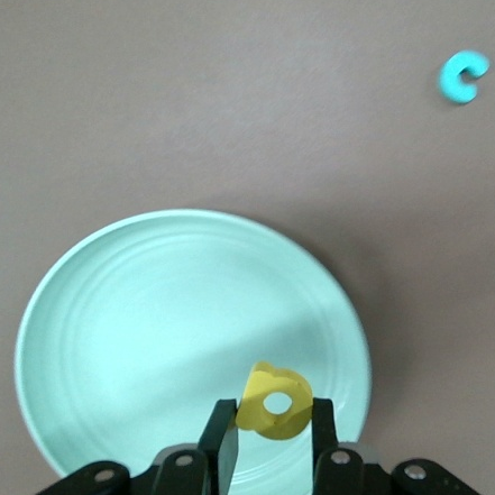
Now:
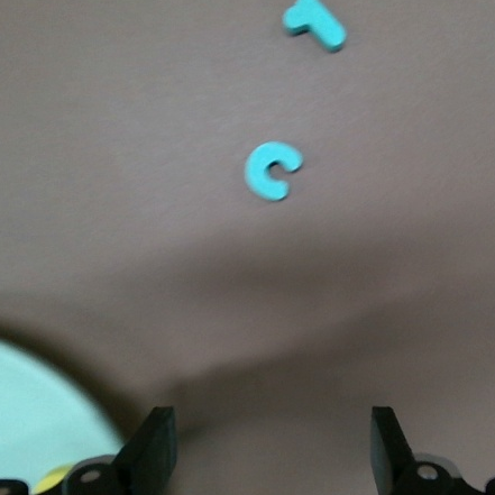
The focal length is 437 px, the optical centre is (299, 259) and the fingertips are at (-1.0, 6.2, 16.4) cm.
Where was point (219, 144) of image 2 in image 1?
[419, 55]
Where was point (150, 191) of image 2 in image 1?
[365, 98]
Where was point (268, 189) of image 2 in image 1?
[460, 93]
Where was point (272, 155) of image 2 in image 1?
[464, 62]
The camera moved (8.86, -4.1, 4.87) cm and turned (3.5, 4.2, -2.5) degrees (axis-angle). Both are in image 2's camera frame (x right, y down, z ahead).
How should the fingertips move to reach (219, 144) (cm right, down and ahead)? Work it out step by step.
In image 1: (419, 55)
Lens distortion: small
Without the rotation = (419, 55) rotated by (-3.5, -4.2, 2.5) degrees = (390, 94)
Parallax in x = 390 - 219 = 171 px
Pixels from centre = 390 - 299 = 91 px
Depth = (focal length × move right - pixels from centre × move ahead) / parallax = (437 × 8.86 - 91 × 4.87) / 171 = (3871.82 - 443.17) / 171 = 3428.65 / 171 = 20.1 cm
Right of the camera = (x - centre x) × depth / focal length = (219 - 299) × 20.1 / 437 = -3.7 cm
Down from the camera = (y - centre y) × depth / focal length = (144 - 259) × 20.1 / 437 = -5.3 cm
Offset = (right, down, depth) - fingertips = (-3.7, -5.3, 20.1) - (-1.0, 6.2, 16.4) = (-2.7, -11.5, 3.7) cm
Between the fingers? no
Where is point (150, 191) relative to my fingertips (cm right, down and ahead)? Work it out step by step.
In image 1: (365, 98)
Lens distortion: small
Without the rotation = (365, 98) rotated by (-3.5, -4.2, 2.5) degrees = (338, 131)
Parallax in x = 338 - 150 = 188 px
Pixels from centre = 338 - 299 = 39 px
Depth = (focal length × move right - pixels from centre × move ahead) / parallax = (437 × 8.86 - 39 × 4.87) / 188 = (3871.82 - 189.93) / 188 = 3681.89 / 188 = 19.6 cm
Right of the camera = (x - centre x) × depth / focal length = (150 - 299) × 19.6 / 437 = -6.7 cm
Down from the camera = (y - centre y) × depth / focal length = (191 - 259) × 19.6 / 437 = -3.0 cm
Offset = (right, down, depth) - fingertips = (-6.7, -3.0, 19.6) - (-1.0, 6.2, 16.4) = (-5.7, -9.2, 3.2) cm
Between the fingers? no
